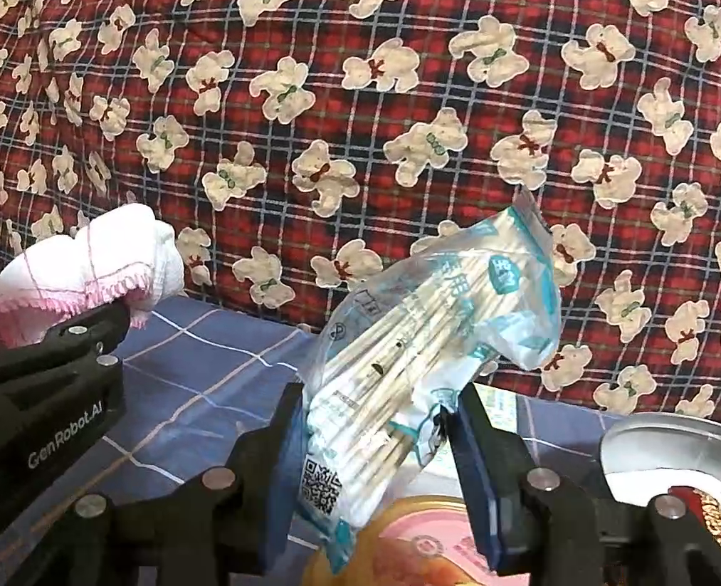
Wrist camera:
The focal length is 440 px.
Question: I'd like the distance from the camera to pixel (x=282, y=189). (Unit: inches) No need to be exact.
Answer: 17 in

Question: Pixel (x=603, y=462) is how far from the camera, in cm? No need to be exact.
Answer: 21 cm

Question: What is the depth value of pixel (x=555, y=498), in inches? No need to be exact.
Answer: 3 in

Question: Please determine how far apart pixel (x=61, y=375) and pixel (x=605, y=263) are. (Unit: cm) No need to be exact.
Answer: 44 cm

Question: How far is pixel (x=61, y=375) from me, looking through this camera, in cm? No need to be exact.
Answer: 10 cm

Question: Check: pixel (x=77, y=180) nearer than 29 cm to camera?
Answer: No

